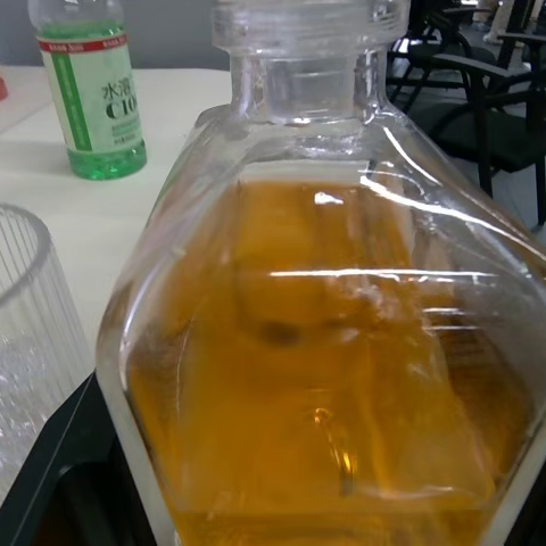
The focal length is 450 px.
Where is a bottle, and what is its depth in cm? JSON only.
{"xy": [82, 39], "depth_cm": 30.6}
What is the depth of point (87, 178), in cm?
36.1
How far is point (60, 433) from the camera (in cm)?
6.5
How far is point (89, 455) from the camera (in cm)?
6.2
